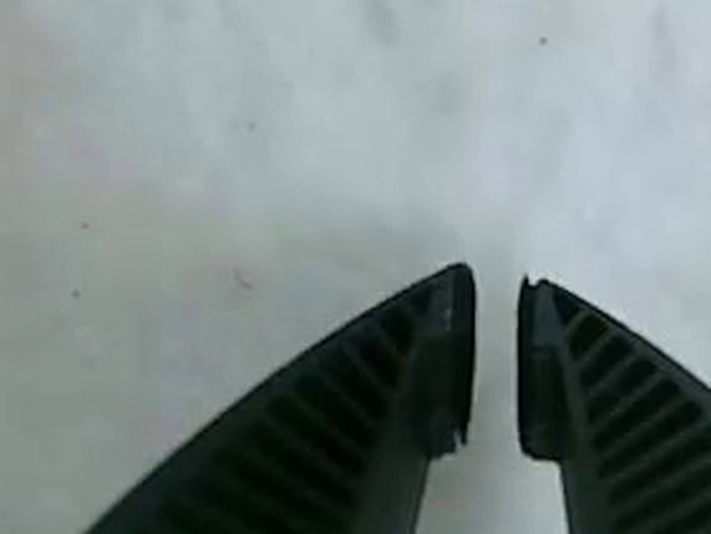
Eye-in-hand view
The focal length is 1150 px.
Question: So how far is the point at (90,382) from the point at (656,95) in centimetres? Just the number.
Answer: 10.2

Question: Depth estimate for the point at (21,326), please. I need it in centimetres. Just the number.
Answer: 18.2

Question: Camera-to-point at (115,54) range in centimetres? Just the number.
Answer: 18.8

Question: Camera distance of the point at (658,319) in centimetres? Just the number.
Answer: 19.0

